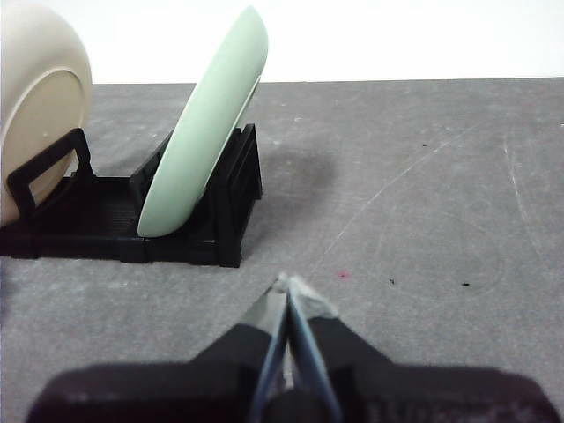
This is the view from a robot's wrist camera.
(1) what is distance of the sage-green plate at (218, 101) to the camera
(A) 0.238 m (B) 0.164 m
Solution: (A) 0.238 m
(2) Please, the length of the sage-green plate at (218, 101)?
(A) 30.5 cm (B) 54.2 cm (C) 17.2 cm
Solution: (C) 17.2 cm
